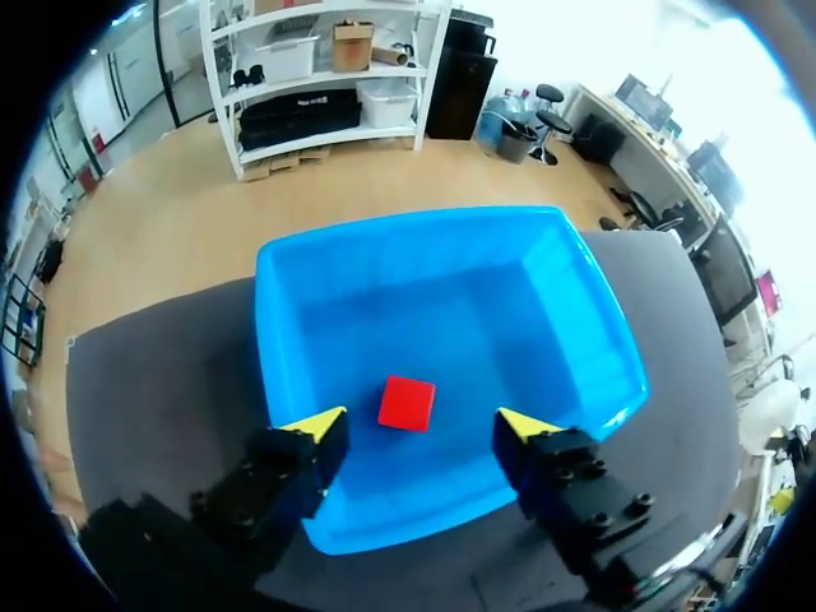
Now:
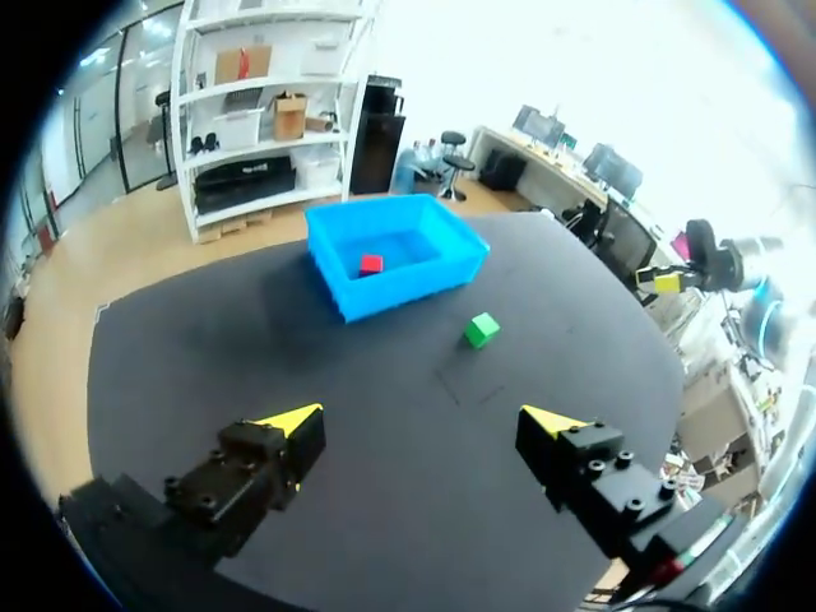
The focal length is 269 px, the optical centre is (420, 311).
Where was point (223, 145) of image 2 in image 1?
[269, 78]
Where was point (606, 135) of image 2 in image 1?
[713, 135]
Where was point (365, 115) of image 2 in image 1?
[448, 51]
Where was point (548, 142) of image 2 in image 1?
[652, 123]
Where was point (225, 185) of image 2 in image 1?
[275, 120]
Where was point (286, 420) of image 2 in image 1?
on the gripper
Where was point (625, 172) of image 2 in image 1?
[729, 184]
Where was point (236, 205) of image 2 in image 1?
[288, 142]
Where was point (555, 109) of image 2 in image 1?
[663, 86]
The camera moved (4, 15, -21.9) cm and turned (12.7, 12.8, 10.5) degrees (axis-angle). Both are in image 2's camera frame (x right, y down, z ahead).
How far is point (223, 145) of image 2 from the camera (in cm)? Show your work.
Match in image 1: (269, 78)
Lens distortion: too large to triangulate
Depth ≈ 95.1 cm
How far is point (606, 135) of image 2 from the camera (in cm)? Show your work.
Match in image 1: (713, 135)
Lens distortion: too large to triangulate
Depth ≈ 187.9 cm
